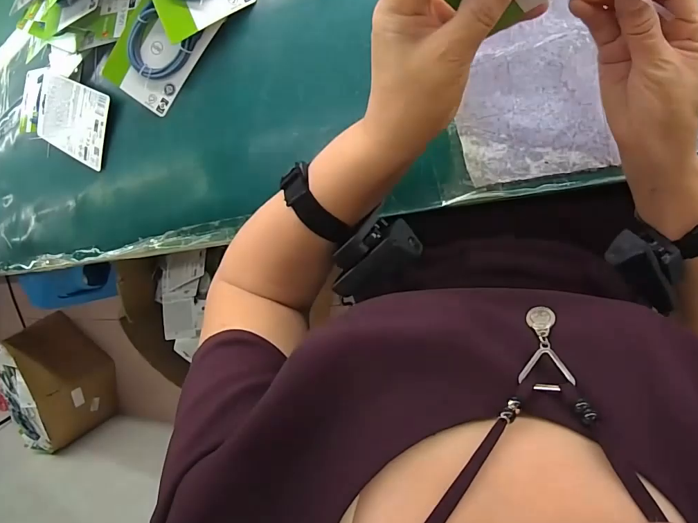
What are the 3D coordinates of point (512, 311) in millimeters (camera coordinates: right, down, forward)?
(100, 33, 250)

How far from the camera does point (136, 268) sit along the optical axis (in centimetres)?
97.4

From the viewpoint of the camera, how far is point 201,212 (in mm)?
448

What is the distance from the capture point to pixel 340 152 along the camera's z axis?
10.12 inches

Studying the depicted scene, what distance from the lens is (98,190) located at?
0.507 m

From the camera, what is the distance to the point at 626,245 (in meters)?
0.240

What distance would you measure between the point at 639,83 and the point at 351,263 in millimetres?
218

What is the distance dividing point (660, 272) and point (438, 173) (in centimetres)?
19.6

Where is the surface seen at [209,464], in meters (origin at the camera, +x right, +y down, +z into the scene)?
(-0.069, 0.093, 0.173)

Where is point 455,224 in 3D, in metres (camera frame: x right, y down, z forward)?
(0.100, -0.035, 0.392)

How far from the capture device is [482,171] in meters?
0.333

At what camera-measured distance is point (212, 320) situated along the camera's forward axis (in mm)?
320

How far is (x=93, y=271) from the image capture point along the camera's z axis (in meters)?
1.218

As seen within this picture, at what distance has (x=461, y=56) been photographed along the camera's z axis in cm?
19.2
